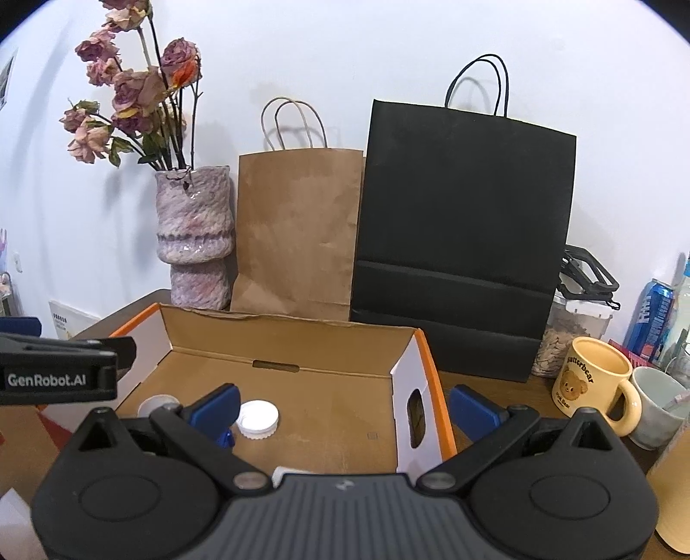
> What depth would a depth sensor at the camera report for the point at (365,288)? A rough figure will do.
Approx. 16 inches
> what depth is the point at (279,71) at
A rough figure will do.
Approx. 16 inches
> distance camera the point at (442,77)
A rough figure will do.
Approx. 14 inches
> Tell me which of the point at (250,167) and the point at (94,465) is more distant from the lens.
The point at (250,167)
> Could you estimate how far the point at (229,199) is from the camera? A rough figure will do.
Approx. 19 inches
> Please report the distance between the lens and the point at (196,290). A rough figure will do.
Approx. 19 inches
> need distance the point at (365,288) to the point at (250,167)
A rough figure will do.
Approx. 11 inches
